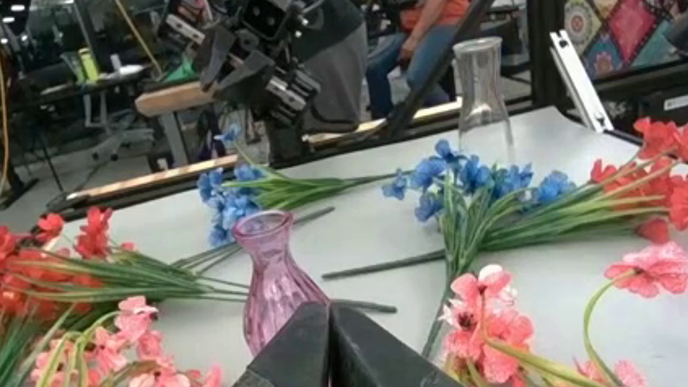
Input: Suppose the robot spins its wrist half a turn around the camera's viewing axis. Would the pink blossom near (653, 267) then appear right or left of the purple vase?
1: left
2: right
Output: 1
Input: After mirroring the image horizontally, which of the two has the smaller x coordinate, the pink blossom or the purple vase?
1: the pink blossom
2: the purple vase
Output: 1
